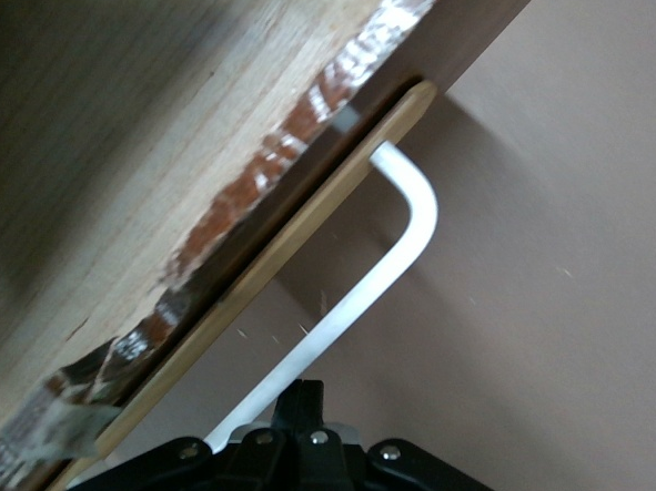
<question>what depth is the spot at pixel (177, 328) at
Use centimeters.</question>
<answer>12cm</answer>
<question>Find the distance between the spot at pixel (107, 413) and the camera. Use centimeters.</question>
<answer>13cm</answer>
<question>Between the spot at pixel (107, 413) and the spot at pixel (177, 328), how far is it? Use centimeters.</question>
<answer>4cm</answer>
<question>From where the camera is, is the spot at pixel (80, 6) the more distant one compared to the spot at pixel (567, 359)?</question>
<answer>no</answer>
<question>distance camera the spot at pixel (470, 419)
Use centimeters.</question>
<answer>27cm</answer>
